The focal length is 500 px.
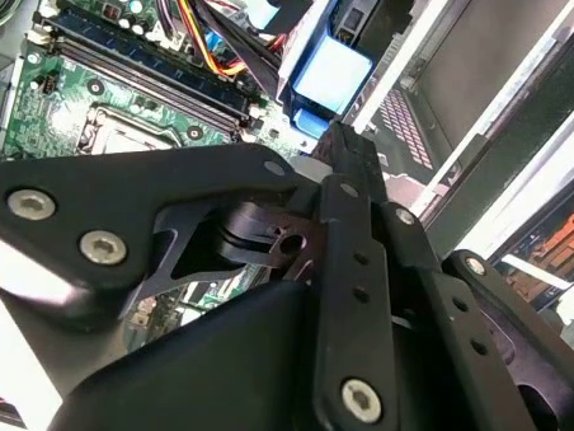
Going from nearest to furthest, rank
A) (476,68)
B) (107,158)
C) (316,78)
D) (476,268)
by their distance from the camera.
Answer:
(107,158), (476,268), (316,78), (476,68)

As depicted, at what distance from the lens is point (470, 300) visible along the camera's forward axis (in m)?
0.097

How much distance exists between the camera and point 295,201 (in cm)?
11.5

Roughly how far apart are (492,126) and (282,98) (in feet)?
0.289

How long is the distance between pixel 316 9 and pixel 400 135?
0.305ft

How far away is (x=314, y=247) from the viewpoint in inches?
4.00

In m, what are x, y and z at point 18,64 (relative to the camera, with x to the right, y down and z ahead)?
(-0.190, -0.107, 0.356)

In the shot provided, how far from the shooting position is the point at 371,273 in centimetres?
9.1

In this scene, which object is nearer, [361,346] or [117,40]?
[361,346]

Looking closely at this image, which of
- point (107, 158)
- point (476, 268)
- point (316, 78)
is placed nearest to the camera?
point (107, 158)

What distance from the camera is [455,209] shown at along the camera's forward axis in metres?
0.213

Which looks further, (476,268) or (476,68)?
(476,68)

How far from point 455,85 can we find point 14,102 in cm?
30.5

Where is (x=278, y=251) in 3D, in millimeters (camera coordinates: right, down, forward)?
(-2, 8, 115)

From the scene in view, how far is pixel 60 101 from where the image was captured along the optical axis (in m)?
0.362

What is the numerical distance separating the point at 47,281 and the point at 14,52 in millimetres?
350

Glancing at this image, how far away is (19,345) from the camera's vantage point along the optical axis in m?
0.070

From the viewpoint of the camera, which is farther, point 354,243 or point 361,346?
point 354,243

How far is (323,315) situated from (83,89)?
33.5cm

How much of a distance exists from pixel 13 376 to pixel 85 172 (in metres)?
0.033

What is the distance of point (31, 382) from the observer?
70mm

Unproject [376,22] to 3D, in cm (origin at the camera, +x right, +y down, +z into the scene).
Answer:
(3.5, -7.6, 19.1)

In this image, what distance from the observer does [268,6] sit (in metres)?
0.135
